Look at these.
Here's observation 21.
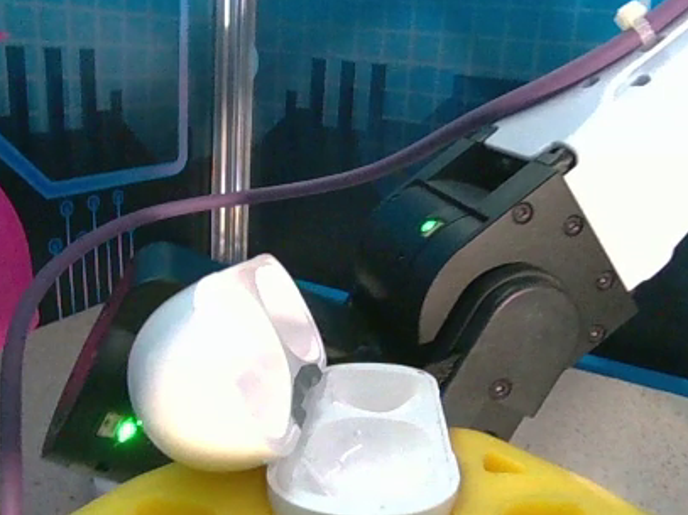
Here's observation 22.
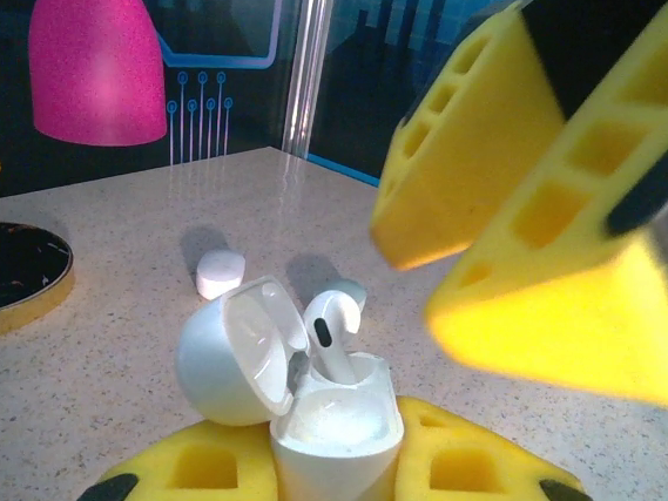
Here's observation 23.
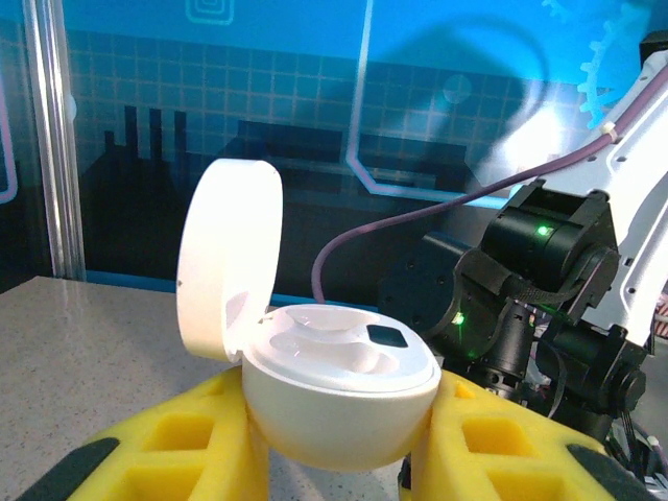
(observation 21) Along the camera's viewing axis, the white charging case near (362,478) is sixty-seven millimetres out.
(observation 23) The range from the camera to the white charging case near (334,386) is sixty-five millimetres.
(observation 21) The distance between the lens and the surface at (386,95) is eight hundred thirteen millimetres.
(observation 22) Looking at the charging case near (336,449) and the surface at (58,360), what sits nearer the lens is the charging case near (336,449).
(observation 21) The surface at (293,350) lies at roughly eighty-two millimetres from the camera.
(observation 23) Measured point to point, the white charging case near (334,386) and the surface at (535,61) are seven hundred one millimetres apart.
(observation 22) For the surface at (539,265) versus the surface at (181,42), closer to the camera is the surface at (539,265).
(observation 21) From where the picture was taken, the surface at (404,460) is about seventy millimetres away.
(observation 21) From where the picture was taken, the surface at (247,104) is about nine hundred millimetres away.
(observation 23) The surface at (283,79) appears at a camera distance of six hundred forty-seven millimetres.
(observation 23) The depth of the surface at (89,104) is six hundred seventy-eight millimetres.
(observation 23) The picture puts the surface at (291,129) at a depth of six hundred seventy millimetres.
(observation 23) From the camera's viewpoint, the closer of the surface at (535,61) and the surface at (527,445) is the surface at (527,445).
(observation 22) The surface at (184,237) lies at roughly four hundred ninety-eight millimetres from the camera.
